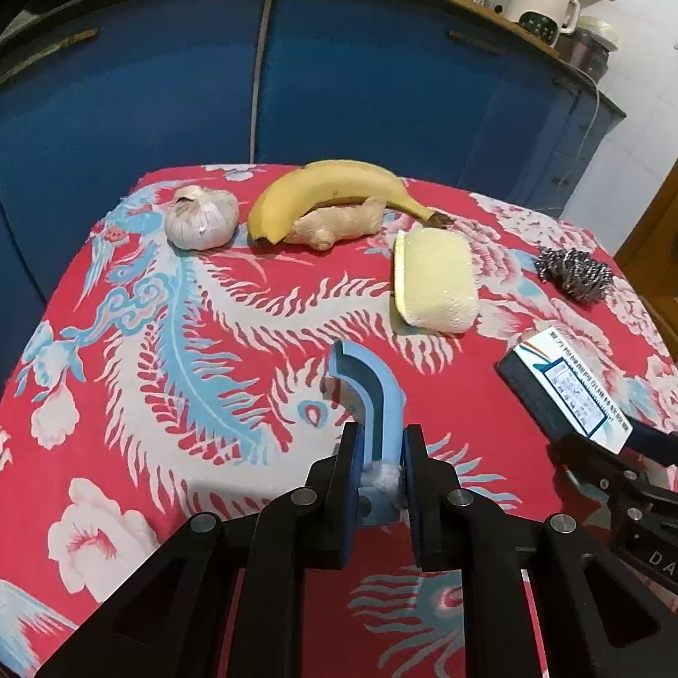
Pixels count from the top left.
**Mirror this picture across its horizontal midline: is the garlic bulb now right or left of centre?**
left

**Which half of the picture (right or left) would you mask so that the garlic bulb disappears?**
left

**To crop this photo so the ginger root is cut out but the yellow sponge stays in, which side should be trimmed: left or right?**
left

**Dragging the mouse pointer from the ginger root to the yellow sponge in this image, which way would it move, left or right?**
right

